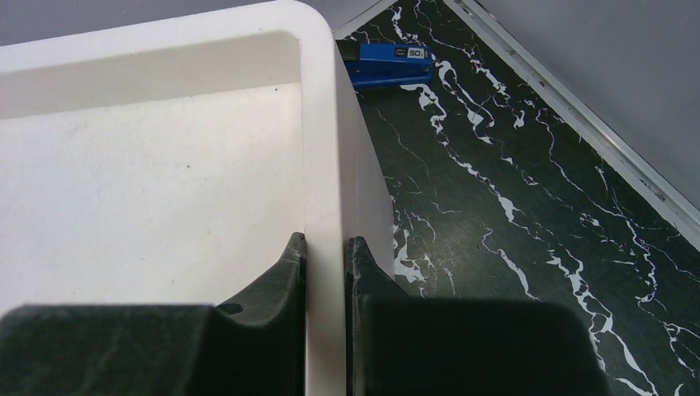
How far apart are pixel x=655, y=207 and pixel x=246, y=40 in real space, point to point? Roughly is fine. 41 cm.
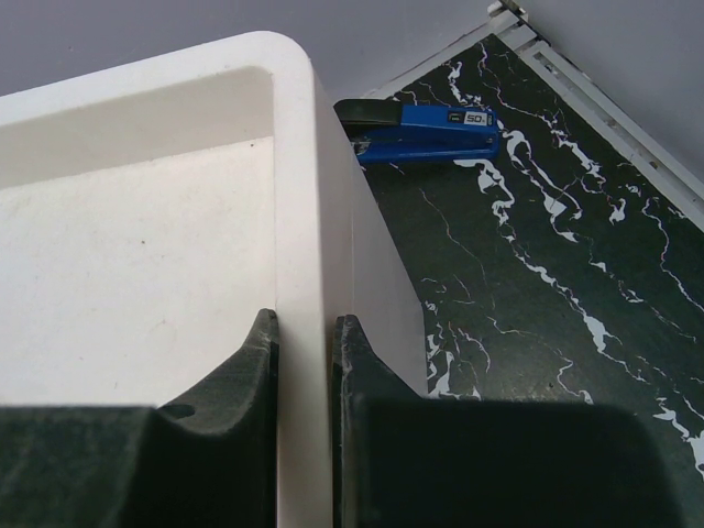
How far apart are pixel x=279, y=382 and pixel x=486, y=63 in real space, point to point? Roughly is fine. 47 cm.
